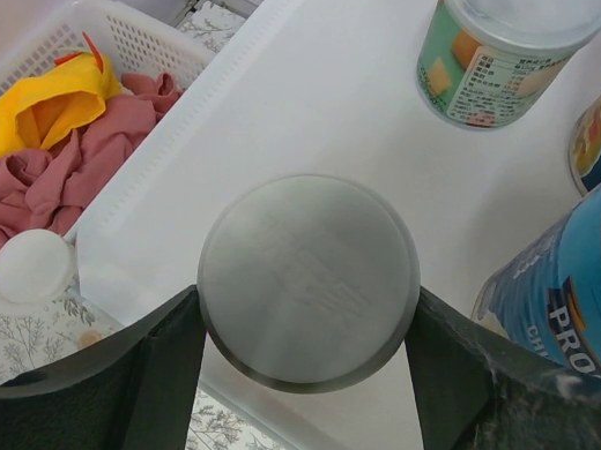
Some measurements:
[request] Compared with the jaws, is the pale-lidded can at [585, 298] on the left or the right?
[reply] Right
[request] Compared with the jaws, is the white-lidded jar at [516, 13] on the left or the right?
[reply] Right
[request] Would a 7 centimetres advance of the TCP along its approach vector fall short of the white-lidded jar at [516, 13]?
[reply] Yes
